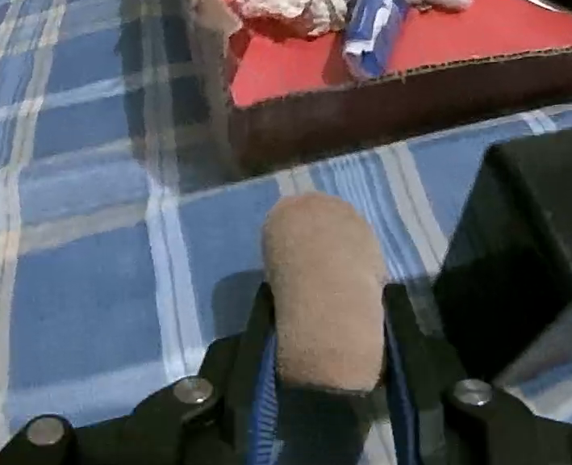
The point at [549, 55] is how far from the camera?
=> 15.8 centimetres
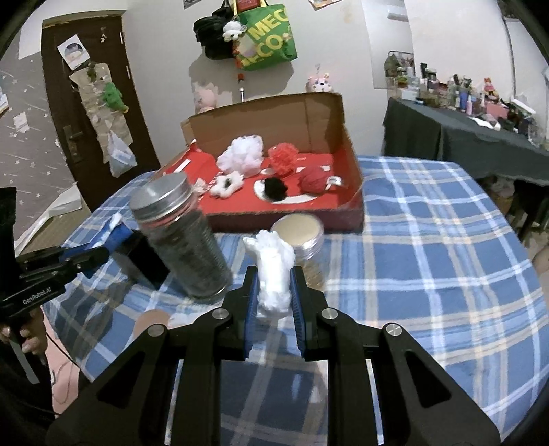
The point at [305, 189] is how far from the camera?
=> 32.0 centimetres
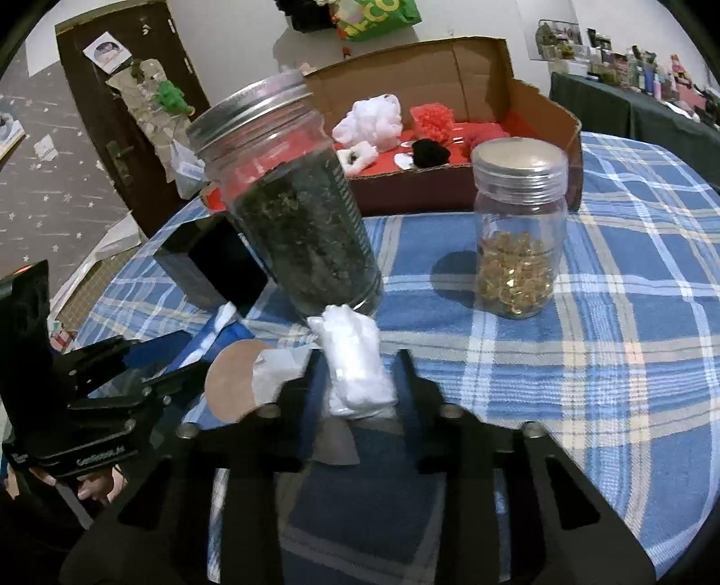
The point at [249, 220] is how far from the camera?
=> 10.8 centimetres
